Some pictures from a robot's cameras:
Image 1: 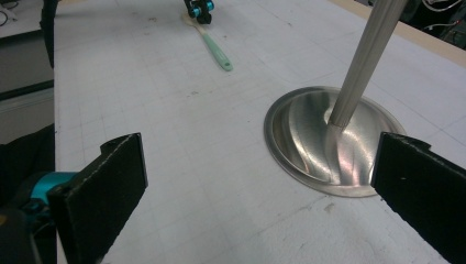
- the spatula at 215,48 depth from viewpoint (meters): 0.36
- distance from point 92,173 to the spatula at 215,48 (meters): 0.33
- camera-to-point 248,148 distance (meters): 0.24
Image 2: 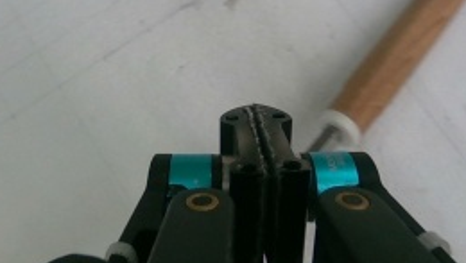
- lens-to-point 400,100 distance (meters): 0.17
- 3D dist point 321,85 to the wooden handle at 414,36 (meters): 0.04
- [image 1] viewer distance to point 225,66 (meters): 0.33
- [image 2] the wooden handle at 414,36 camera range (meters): 0.16
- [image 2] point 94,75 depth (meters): 0.17
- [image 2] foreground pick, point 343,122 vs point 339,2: point 343,122
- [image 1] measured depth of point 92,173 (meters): 0.06
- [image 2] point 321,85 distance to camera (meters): 0.17
